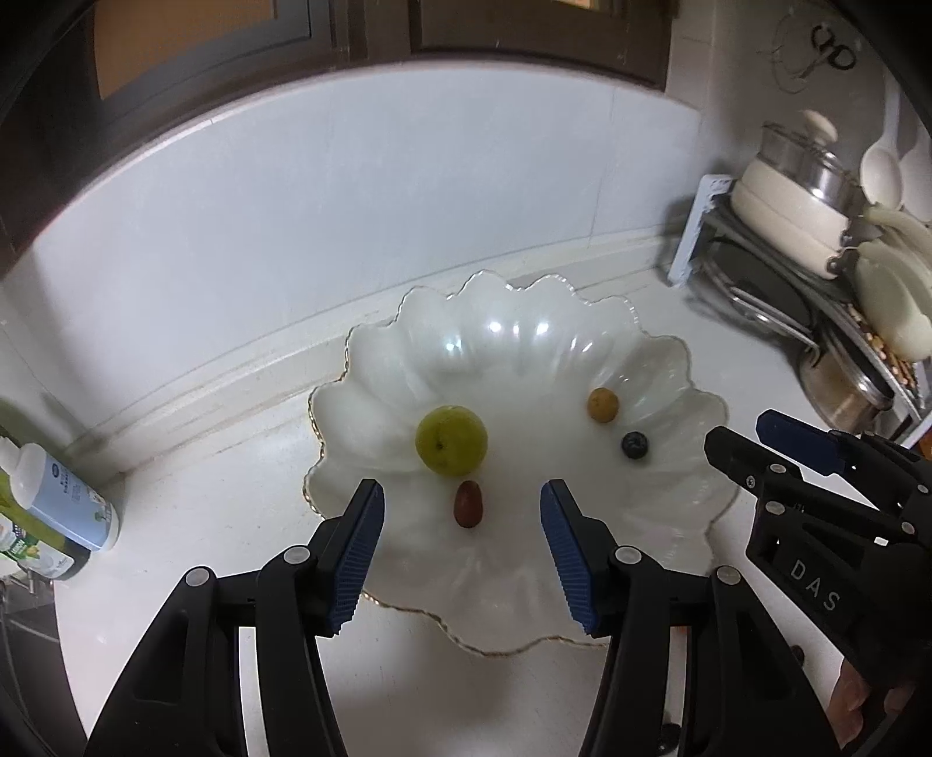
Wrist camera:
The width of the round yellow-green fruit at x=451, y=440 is 48 mm.
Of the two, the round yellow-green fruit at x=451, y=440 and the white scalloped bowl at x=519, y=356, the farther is the white scalloped bowl.
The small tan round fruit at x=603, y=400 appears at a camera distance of 267 mm.
